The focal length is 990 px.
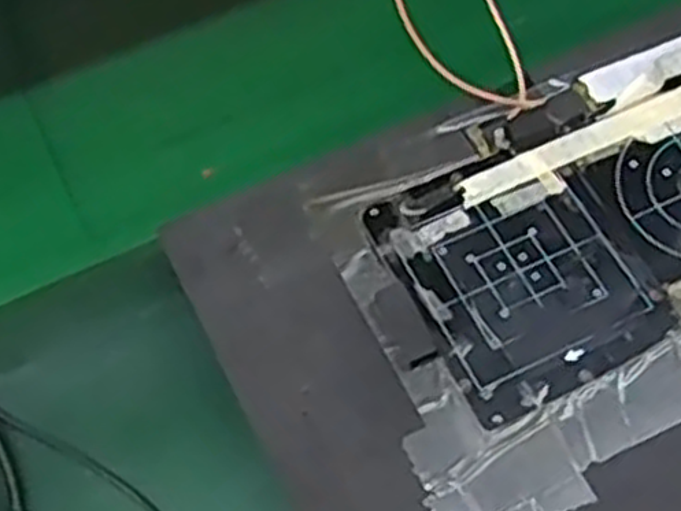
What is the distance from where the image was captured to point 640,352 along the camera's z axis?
43.1cm

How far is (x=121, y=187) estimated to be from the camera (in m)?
0.561

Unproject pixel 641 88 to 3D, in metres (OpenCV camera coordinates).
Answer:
(0.155, -0.086, 0.507)

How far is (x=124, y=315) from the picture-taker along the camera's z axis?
1.601 ft

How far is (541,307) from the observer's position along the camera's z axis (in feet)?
1.470

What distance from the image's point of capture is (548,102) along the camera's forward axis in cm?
51.4

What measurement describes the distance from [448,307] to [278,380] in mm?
83

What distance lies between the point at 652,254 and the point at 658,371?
62mm

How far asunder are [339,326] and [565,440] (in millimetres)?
114

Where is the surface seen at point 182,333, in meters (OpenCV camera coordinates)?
(-0.073, 0.038, 0.476)

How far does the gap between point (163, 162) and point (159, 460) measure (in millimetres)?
182

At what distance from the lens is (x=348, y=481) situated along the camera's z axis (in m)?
0.414

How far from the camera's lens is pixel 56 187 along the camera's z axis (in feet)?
1.867

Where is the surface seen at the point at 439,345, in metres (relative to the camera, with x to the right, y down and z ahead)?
(0.044, 0.041, 0.439)

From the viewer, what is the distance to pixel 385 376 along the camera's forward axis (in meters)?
0.437

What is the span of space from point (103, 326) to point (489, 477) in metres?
0.201

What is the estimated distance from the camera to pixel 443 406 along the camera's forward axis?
16.77 inches
